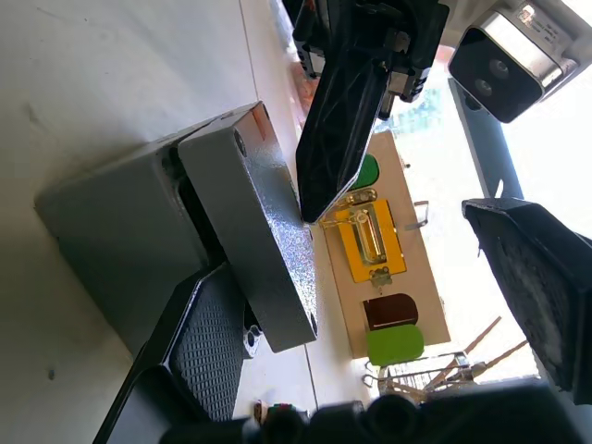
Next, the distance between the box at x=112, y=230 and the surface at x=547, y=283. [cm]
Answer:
9.7 centimeters.
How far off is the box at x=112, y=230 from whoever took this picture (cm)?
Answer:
9.2 centimeters.
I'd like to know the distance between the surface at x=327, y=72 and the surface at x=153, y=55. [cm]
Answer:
9.7 centimeters.
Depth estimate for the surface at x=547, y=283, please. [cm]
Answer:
6.5 centimeters.
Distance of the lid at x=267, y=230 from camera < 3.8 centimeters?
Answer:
No.
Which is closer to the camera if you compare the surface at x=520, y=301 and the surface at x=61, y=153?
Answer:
The surface at x=520, y=301.
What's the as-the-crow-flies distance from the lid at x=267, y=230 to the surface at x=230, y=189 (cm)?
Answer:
1.3 centimeters.
